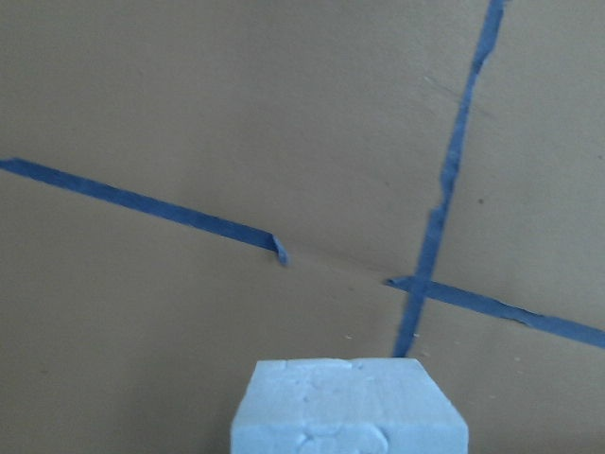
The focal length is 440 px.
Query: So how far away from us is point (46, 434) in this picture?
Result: 0.239m
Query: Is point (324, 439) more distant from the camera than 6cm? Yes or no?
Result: Yes
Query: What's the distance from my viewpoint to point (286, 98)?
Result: 0.240m
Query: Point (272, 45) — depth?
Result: 0.241m
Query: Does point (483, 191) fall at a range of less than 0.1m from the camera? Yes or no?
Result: No
